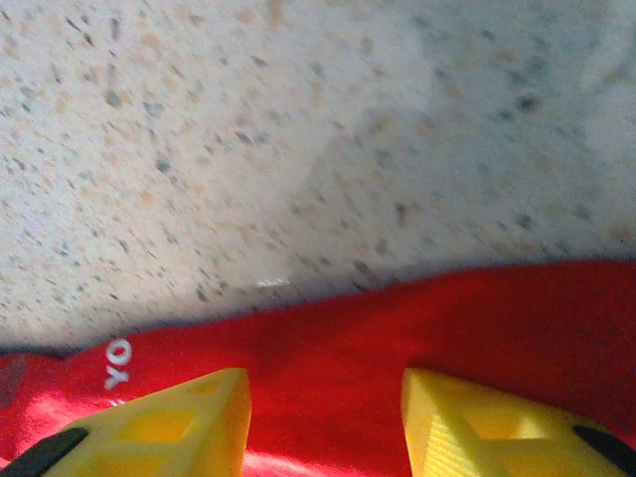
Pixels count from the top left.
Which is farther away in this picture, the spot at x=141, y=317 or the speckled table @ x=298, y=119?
spot at x=141, y=317

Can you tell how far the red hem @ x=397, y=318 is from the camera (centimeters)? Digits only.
8.3

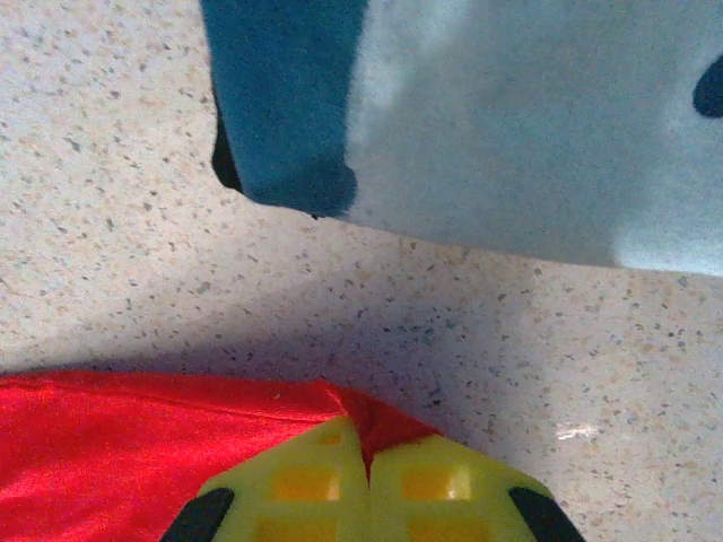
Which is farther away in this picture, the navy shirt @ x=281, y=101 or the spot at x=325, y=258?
spot at x=325, y=258

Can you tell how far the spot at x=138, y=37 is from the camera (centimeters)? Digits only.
15.4

